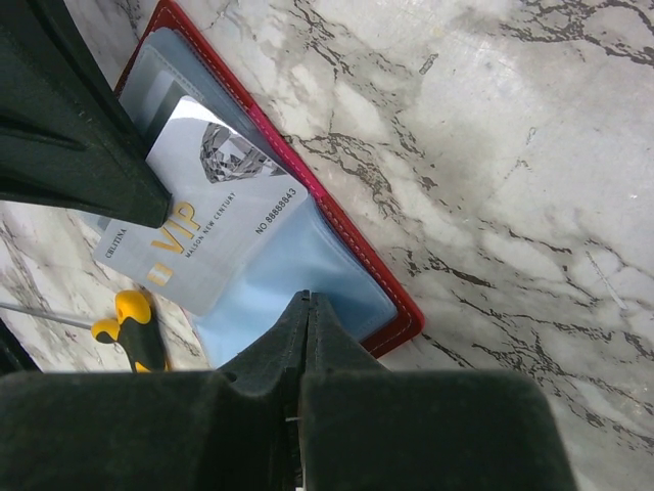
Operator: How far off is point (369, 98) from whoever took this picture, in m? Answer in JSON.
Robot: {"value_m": 0.127}
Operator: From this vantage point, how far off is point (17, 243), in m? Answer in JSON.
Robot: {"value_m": 0.283}
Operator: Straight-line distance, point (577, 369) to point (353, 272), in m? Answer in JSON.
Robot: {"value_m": 0.075}
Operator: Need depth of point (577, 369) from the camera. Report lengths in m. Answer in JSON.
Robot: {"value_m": 0.116}
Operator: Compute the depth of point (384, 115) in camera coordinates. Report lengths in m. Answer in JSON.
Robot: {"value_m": 0.126}
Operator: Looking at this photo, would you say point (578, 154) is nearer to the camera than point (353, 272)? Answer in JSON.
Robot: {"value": true}
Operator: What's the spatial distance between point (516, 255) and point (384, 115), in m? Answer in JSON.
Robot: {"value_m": 0.058}
